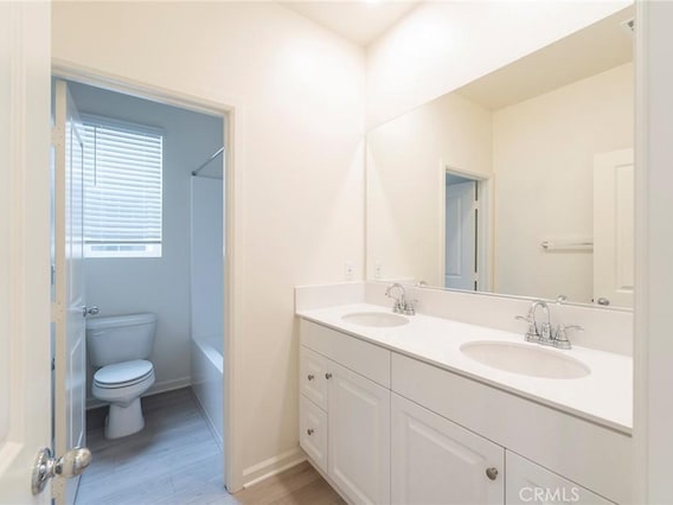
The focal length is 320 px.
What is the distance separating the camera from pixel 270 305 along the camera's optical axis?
1811 mm

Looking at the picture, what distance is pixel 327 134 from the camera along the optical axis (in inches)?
80.7

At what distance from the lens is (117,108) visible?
102 inches

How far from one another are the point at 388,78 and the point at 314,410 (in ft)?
6.81

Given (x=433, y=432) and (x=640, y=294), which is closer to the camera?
(x=640, y=294)

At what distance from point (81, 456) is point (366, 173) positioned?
1.99m

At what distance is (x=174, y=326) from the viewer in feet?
9.42

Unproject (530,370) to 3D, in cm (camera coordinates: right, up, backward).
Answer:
(76, -46, -120)

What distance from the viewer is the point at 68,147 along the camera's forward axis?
1451 millimetres

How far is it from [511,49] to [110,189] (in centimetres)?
289

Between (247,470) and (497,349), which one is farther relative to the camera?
(247,470)

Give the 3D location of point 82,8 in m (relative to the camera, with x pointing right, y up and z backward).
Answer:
(-1.03, 0.99, -1.31)

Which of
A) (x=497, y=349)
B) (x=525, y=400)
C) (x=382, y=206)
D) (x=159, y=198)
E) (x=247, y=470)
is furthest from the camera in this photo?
(x=159, y=198)

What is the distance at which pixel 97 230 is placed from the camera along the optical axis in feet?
8.30

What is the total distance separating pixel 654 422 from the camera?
1.11 feet

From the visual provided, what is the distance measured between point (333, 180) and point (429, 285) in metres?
0.90

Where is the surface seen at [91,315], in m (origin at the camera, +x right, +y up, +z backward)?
(-1.89, -0.49, -2.52)

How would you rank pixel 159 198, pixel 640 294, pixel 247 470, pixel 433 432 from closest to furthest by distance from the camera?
pixel 640 294, pixel 433 432, pixel 247 470, pixel 159 198

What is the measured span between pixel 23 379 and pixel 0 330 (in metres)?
0.11

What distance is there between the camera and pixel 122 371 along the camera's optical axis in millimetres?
2252

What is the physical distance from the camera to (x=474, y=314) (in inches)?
61.5

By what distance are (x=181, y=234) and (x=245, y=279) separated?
1511mm
